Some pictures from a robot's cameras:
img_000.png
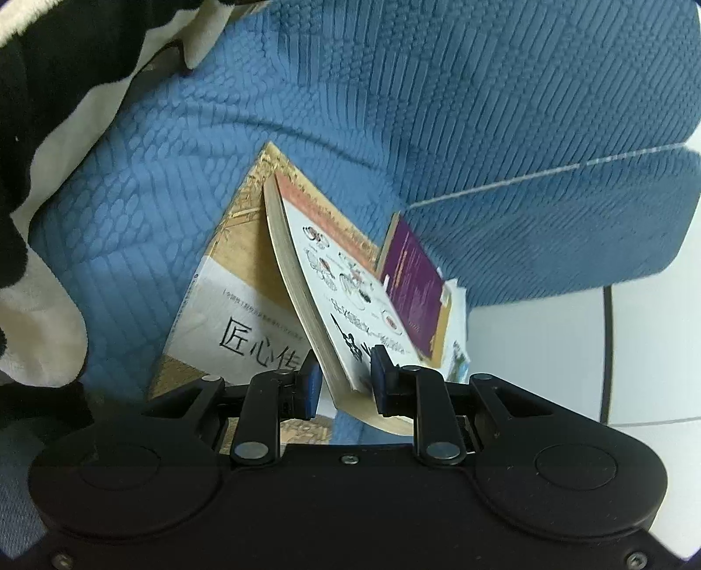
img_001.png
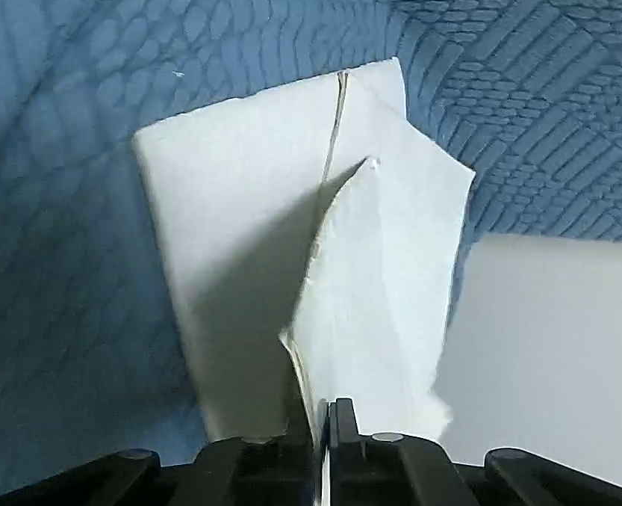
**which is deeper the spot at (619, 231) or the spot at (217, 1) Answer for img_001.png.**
spot at (619, 231)

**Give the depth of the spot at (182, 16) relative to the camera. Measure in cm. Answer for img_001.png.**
17.0

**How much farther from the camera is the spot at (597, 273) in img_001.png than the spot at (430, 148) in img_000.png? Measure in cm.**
6.8

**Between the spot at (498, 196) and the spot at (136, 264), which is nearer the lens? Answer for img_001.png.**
spot at (136, 264)

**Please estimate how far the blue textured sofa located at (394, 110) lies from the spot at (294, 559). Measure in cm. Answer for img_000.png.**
42.3

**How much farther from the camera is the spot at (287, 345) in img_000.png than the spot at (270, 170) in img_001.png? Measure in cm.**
6.0

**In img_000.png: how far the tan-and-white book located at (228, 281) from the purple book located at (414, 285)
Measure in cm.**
30.6

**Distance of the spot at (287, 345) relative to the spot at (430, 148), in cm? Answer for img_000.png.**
31.1

